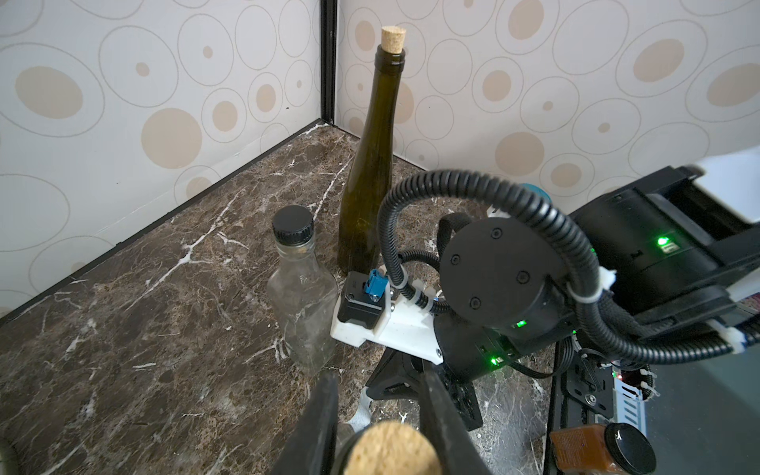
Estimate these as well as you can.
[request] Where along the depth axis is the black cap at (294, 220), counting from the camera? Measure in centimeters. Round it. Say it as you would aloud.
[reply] Nineteen centimetres.
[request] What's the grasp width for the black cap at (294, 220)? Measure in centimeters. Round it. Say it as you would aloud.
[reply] Three centimetres.
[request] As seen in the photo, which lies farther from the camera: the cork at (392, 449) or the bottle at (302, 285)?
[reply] The bottle.
